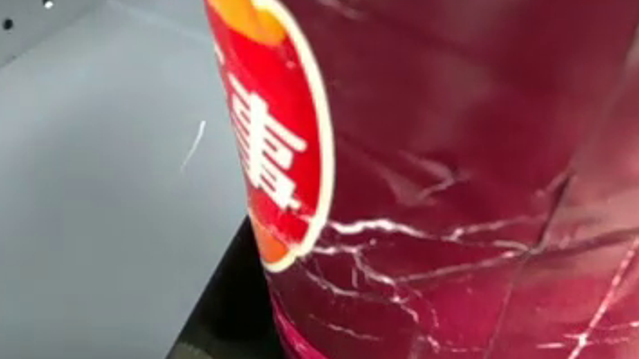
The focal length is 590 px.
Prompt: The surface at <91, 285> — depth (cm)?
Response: 21.6 cm

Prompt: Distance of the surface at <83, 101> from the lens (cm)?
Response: 28.0 cm

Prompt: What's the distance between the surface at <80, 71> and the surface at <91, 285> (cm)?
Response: 12.2 cm

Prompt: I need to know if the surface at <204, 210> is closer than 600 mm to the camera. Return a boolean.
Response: true

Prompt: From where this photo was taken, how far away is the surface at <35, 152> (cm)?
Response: 25.8 cm

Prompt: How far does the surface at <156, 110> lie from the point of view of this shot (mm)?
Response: 278 mm

